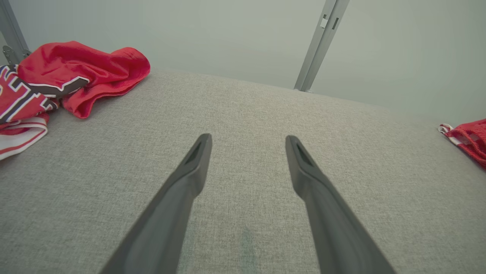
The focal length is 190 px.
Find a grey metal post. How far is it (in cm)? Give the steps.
Pixel: (318, 46)
Edges: (311, 40), (329, 47)
Span in pixels = sqrt((329 - 311)**2 + (47 - 40)**2) = 19 px
True span ~ 6.3 cm
Distance = focal length * true span / span in pixels = 190 * 6.3 / 19 = 63.0 cm
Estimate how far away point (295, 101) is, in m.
0.316
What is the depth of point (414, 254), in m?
0.153
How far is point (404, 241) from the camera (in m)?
0.161
